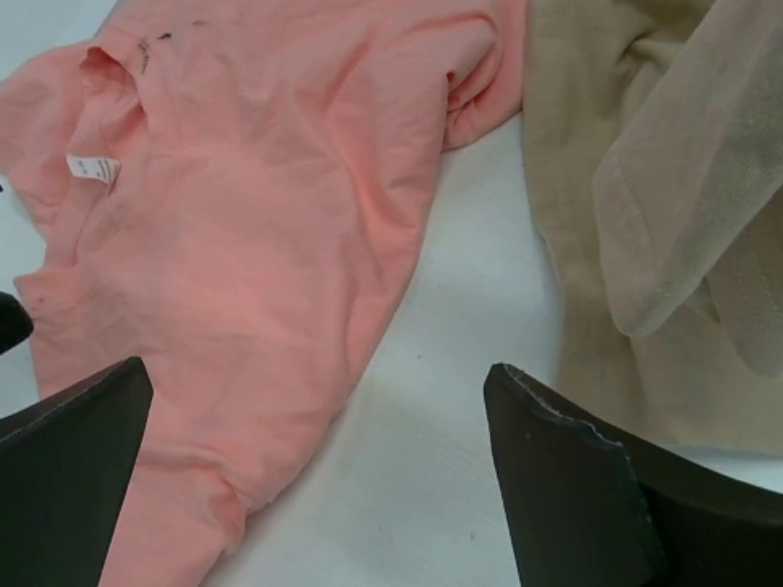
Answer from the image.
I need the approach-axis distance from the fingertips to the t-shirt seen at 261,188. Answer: approximately 0.199 m
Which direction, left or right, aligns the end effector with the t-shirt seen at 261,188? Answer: left
